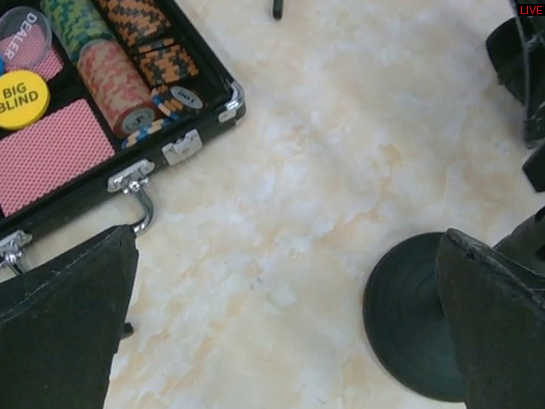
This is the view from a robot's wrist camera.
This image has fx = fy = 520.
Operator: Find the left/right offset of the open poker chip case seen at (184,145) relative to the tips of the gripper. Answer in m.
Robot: 0.069 left
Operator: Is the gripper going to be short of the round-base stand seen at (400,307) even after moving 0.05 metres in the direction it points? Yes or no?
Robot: yes
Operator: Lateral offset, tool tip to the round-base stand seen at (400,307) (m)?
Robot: 0.078 right
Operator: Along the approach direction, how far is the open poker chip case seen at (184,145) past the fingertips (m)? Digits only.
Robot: 0.173
